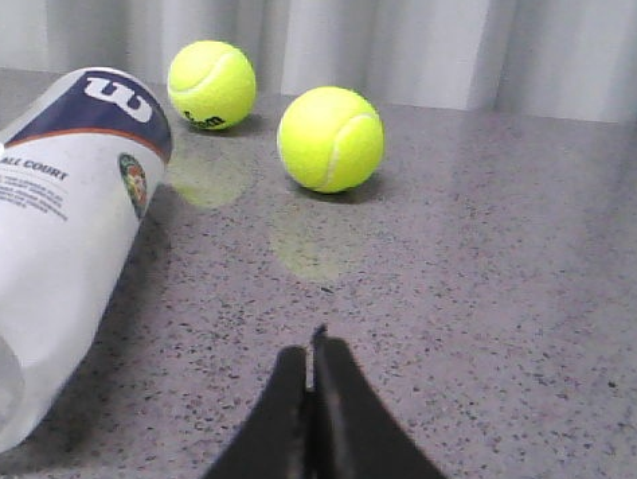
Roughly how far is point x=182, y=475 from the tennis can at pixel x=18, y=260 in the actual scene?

8.4 centimeters.

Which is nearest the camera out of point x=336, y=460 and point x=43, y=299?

Point x=336, y=460.

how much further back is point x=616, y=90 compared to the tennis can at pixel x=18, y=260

47.6 centimeters.

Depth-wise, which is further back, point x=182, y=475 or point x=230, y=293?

Point x=230, y=293.

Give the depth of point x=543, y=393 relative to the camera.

27.1 centimeters.

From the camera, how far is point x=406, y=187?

45.5 centimeters.

